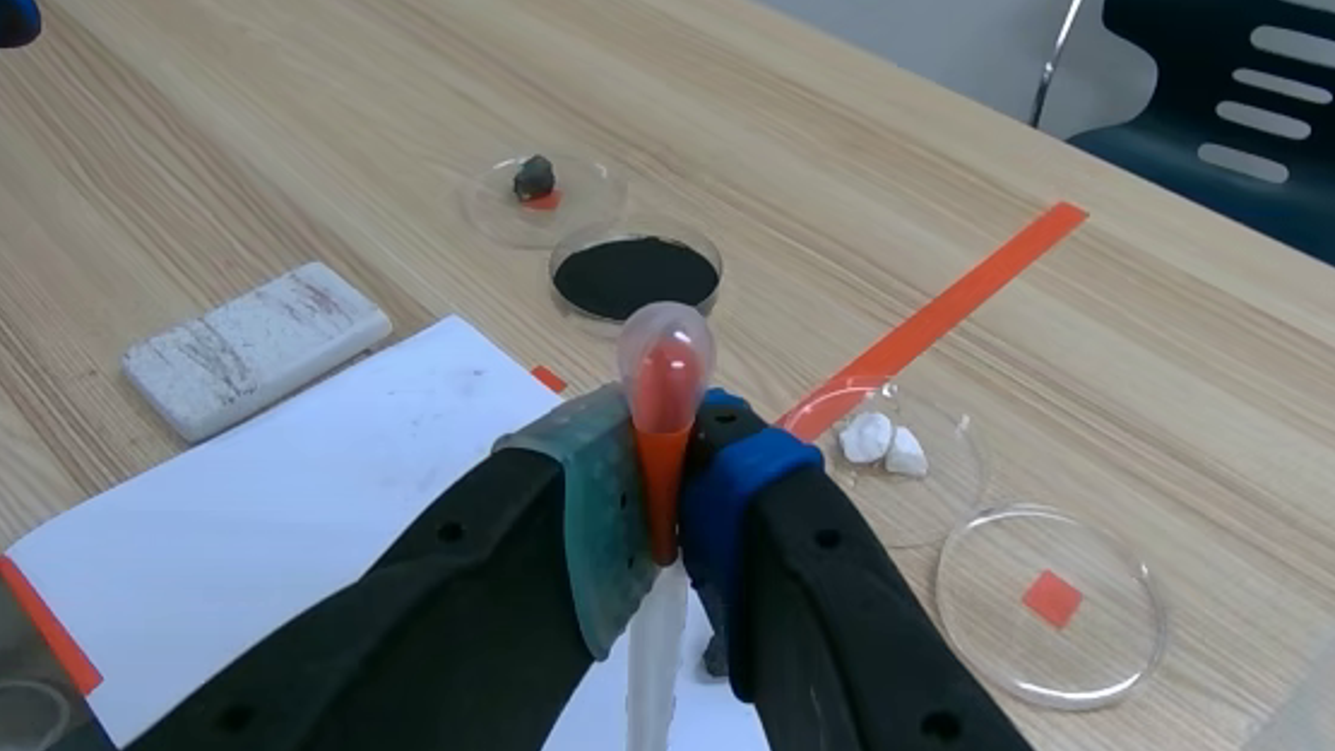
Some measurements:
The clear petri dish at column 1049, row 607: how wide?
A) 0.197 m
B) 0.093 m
B) 0.093 m
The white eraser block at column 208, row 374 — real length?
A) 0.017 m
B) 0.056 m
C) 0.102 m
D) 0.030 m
C) 0.102 m
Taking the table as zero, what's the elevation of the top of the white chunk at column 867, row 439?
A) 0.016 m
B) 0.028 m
A) 0.016 m
